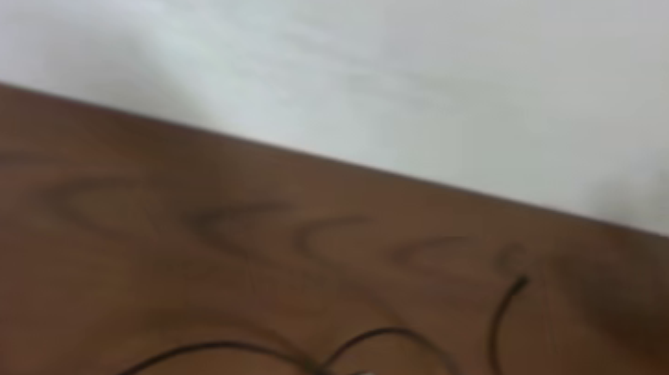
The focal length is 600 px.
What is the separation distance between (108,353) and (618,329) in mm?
557

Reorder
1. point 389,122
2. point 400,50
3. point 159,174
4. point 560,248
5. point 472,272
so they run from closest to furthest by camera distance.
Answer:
point 400,50, point 159,174, point 389,122, point 472,272, point 560,248

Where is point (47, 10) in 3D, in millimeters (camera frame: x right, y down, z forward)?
(-212, -132, 493)

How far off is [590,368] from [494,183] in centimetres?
23.9

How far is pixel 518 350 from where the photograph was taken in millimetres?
611

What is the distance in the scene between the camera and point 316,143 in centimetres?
63.0

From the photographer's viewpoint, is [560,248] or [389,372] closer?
[389,372]

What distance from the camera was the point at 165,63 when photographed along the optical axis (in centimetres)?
53.7

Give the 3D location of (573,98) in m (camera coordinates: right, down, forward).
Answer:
(0.240, -0.089, 0.577)

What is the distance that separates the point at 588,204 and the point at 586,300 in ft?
0.424

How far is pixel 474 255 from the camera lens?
2.158 ft

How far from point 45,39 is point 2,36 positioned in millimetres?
30

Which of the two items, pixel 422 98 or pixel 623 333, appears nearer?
pixel 422 98

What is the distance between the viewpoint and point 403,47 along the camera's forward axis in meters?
0.521

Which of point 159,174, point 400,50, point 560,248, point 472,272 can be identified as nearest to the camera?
point 400,50

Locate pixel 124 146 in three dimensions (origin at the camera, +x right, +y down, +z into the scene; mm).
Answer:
(-182, -35, 568)

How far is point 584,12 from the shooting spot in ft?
1.600

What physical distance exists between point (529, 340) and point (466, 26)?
340 mm

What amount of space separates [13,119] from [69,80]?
0.176 feet

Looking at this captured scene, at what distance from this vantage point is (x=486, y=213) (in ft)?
2.298

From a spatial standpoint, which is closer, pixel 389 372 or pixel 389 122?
pixel 389 372

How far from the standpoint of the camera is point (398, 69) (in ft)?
1.779

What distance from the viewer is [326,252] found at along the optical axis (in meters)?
0.586
